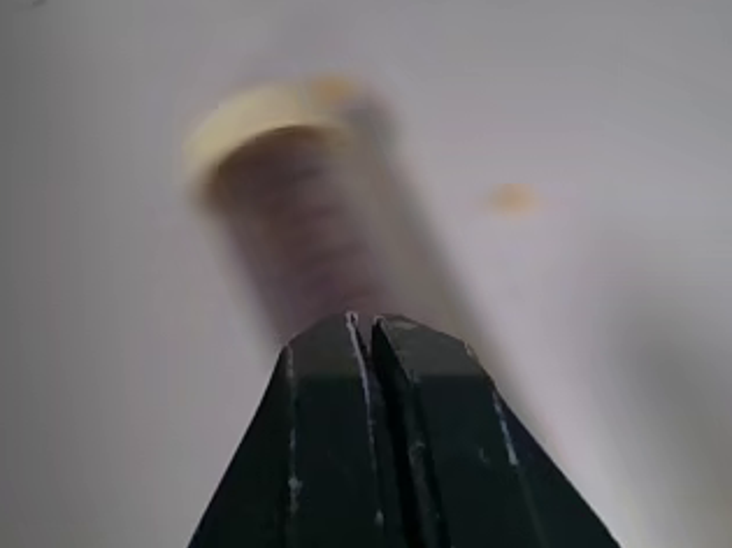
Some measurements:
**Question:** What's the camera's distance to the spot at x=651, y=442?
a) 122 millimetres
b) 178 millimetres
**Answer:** b) 178 millimetres

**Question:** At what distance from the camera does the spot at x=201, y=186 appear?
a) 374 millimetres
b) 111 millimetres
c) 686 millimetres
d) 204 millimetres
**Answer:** d) 204 millimetres

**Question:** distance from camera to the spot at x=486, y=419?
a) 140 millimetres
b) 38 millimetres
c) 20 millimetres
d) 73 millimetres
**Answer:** d) 73 millimetres

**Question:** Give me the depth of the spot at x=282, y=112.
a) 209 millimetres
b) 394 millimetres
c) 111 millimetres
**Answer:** a) 209 millimetres

